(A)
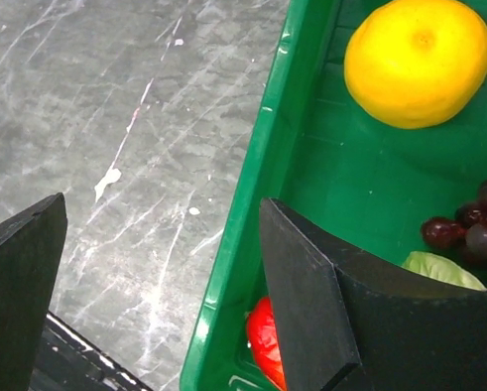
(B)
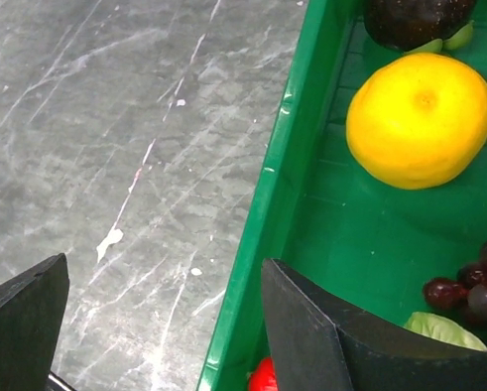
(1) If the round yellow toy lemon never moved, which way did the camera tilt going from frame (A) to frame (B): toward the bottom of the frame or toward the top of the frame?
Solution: toward the top of the frame
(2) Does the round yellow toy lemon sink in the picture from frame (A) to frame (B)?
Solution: yes
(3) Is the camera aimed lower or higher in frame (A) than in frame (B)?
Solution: lower
